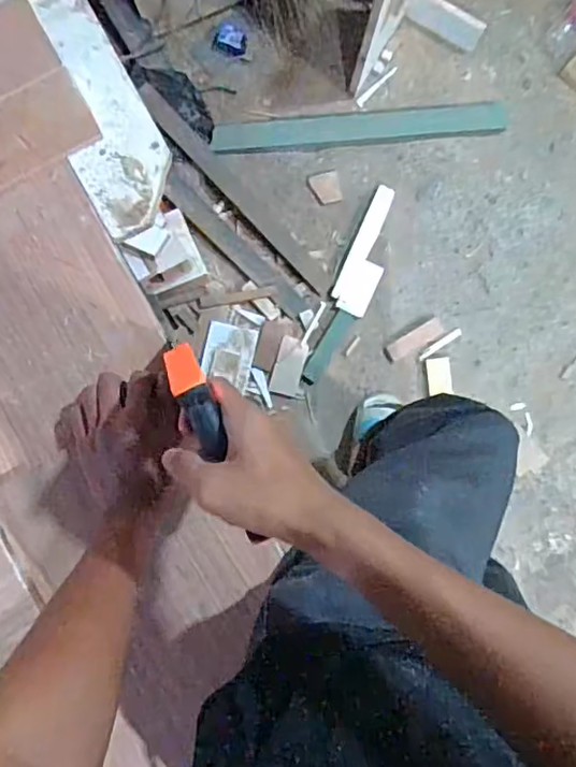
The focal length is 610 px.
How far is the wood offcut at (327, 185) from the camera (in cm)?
133.6
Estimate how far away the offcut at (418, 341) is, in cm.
133.4
